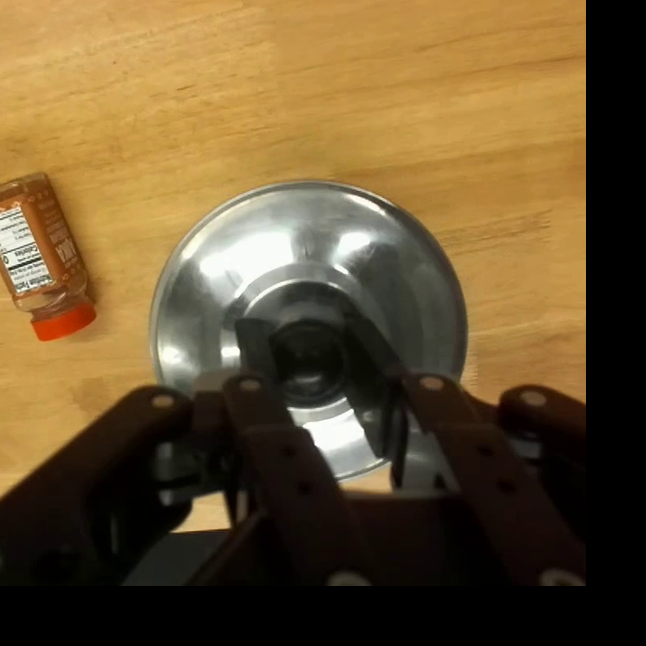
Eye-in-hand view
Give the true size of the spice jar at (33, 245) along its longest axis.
Around 106mm.
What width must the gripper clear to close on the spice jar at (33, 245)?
Around 53mm.
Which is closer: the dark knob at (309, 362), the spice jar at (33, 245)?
The dark knob.
